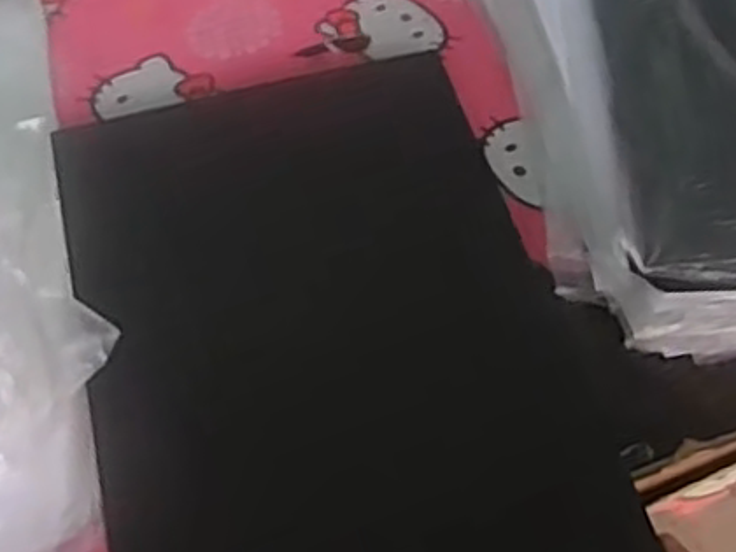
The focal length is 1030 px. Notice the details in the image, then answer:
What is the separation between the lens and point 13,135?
655 millimetres

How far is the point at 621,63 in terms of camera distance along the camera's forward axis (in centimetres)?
62.4

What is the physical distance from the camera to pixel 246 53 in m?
0.733

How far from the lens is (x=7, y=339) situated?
54.7cm

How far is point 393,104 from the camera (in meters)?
0.619
